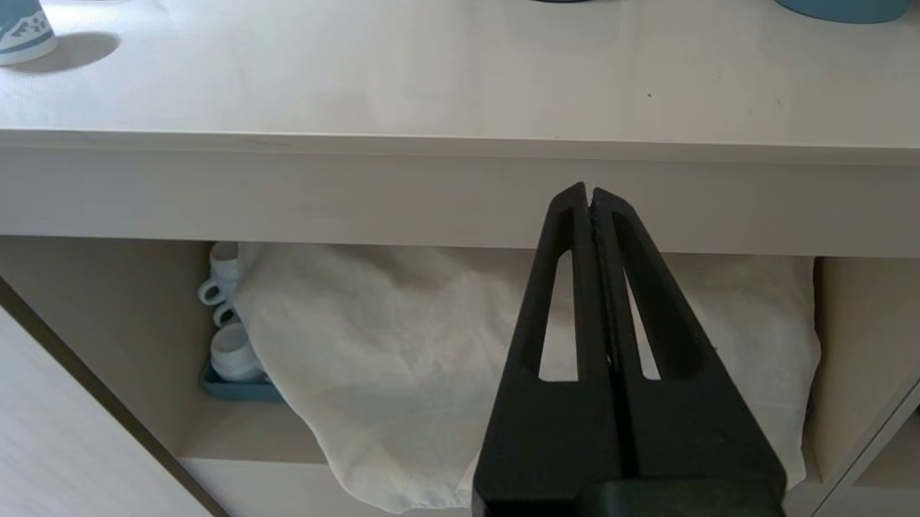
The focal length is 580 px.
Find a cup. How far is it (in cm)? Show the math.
Pixel: (236, 364)
Endpoints: (220, 329), (243, 381)
Apparent size = √((243 - 220)² + (381 - 329)²) = 57 px
Real size ≈ 7.3 cm
Depth = focal length · real size / apparent size = 580 · 7.3 / 57 = 74.3 cm
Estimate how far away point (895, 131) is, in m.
0.364
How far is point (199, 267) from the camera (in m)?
0.755
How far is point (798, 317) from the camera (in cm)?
66.4
